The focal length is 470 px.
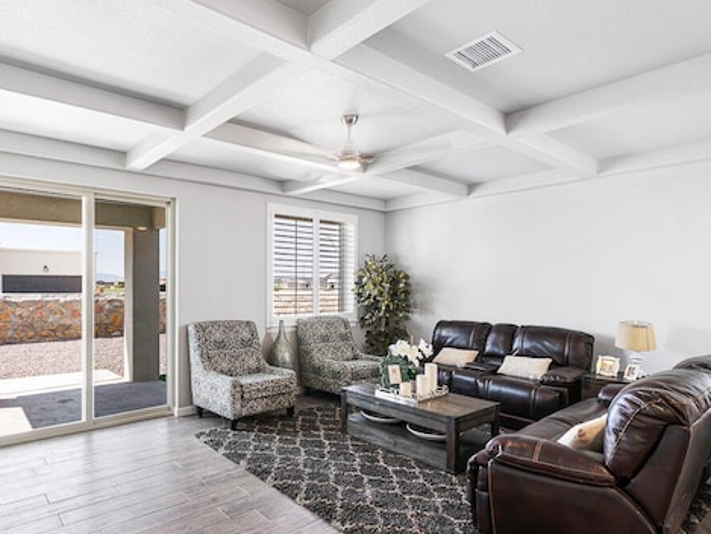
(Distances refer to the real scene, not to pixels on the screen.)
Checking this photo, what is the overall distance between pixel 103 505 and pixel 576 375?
4201mm

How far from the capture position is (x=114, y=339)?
15.5 feet

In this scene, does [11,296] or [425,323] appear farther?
[425,323]

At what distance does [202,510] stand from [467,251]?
4605mm

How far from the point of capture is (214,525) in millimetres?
2674

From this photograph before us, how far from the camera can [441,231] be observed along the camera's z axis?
6.62m

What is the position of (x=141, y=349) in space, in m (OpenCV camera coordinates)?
(-2.46, 0.95, 5.13)

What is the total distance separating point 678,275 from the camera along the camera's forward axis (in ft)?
15.6

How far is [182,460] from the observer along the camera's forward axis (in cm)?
364

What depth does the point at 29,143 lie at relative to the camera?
3.82 metres

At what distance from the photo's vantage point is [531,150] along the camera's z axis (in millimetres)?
4144

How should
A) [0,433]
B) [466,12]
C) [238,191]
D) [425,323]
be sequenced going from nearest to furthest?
[466,12] → [0,433] → [238,191] → [425,323]

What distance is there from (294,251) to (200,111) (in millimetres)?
3103

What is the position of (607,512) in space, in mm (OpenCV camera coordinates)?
(1145, 1128, 2242)

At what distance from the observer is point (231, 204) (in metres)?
5.44

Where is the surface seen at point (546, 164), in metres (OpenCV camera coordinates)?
(1.90, -1.02, 4.96)

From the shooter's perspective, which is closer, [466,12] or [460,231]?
[466,12]

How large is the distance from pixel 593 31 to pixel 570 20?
7.7 inches

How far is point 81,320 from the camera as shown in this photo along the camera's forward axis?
4375 millimetres

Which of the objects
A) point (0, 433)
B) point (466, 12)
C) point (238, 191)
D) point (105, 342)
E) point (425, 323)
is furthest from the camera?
point (425, 323)

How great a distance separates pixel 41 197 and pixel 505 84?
4.15m

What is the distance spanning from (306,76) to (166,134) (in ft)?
4.38

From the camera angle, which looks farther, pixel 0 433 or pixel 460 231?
pixel 460 231
